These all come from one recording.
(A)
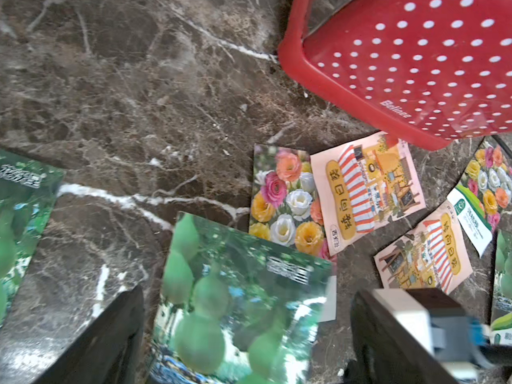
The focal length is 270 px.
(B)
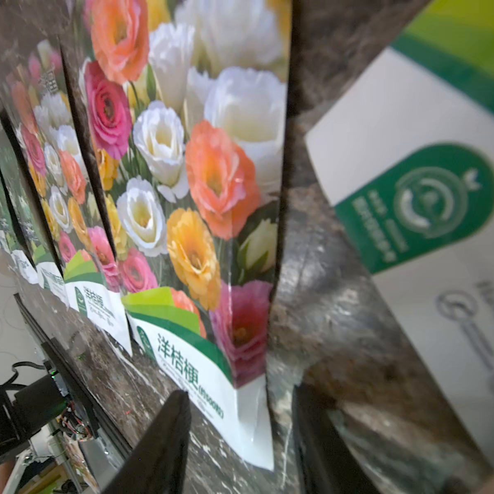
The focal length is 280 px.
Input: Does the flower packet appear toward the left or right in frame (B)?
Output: left
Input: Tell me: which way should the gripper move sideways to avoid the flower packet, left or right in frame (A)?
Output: left
